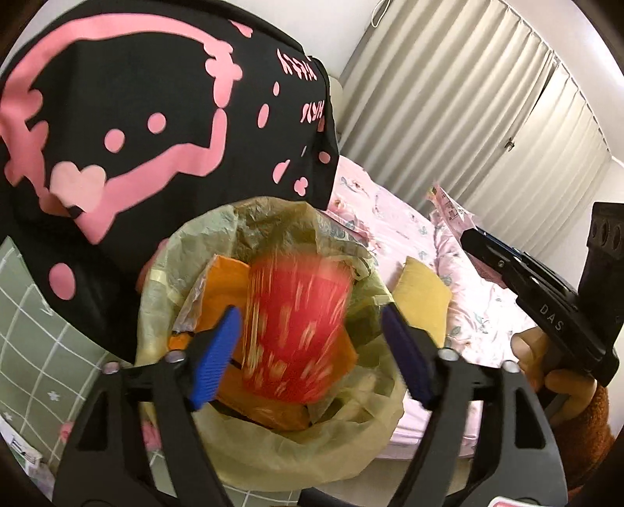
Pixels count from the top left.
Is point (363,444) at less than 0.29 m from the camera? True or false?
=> True
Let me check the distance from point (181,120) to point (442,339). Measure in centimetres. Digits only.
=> 86.2
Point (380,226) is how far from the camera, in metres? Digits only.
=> 1.170
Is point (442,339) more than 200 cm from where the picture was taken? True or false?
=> False
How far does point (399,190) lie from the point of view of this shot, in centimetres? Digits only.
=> 190.3
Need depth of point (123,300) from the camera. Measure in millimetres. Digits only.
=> 201
